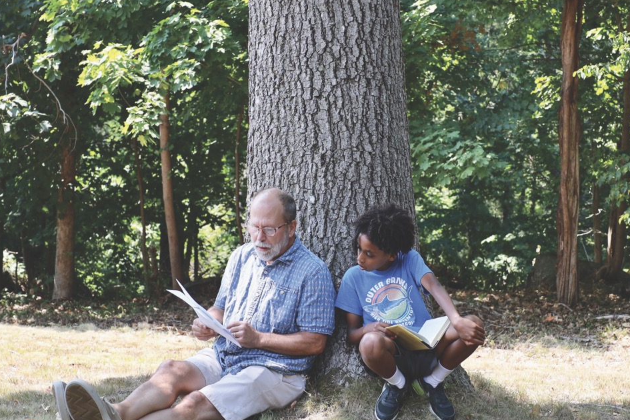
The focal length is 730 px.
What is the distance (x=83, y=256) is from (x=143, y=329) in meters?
6.45

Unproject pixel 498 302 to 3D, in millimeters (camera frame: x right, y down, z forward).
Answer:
(3184, 1604, 12556)

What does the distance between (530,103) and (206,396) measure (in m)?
11.1

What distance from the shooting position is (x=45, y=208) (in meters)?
14.1

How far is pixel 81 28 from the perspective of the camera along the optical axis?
10967 mm

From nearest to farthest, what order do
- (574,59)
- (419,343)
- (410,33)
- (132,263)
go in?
(419,343) → (410,33) → (574,59) → (132,263)

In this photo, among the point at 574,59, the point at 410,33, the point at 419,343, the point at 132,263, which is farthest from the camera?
the point at 132,263

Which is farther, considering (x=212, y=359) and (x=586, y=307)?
(x=586, y=307)

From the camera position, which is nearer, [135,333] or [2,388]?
[2,388]

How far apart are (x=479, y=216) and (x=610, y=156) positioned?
5.24m

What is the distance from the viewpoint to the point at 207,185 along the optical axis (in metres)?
15.0

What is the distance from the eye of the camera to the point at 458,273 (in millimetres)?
16201

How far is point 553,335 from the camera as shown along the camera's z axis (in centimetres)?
948

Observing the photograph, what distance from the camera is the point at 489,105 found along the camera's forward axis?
43.8ft

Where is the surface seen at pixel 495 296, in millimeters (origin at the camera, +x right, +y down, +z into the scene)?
(3343, 1604, 13432)

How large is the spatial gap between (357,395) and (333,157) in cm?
141

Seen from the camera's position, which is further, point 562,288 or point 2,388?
point 562,288

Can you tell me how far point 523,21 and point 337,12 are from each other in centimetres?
999

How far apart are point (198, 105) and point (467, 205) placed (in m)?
7.01

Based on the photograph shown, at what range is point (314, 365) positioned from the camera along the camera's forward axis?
443cm

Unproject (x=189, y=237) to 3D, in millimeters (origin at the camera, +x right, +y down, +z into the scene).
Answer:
(-2747, 591, 16116)

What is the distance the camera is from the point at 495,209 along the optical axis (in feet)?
61.7

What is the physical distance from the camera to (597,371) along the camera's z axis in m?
6.72
